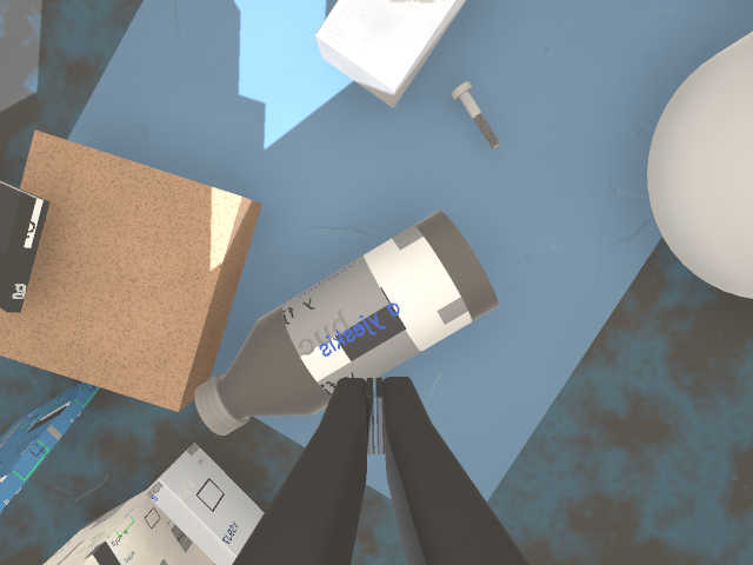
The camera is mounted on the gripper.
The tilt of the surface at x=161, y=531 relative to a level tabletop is 90°.
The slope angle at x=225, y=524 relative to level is 90°.
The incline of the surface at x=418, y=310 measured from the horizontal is 12°.
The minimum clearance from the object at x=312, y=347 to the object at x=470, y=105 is 5.1 centimetres.
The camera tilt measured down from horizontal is 86°.
